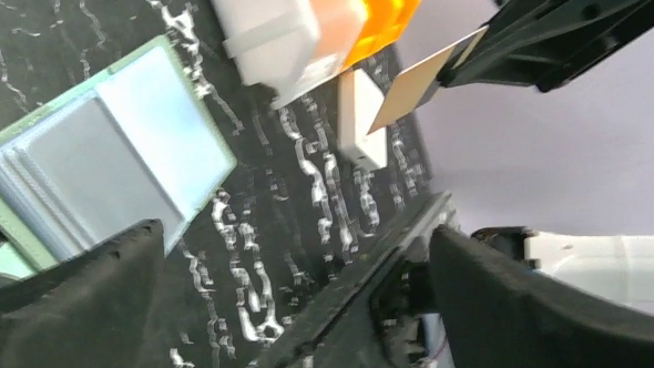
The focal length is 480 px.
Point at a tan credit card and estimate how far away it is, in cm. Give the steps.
Position in the image: (412, 81)
Opposite edges: (371, 126), (461, 38)
Apparent size = sqrt((461 - 371)^2 + (126 - 38)^2) = 126 px
Physical size ≈ 7.0 cm
Depth = focal length * physical size / apparent size = 480 * 7.0 / 126 = 26.7 cm
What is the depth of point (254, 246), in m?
0.359
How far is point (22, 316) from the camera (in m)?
0.076
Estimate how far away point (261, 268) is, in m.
0.361
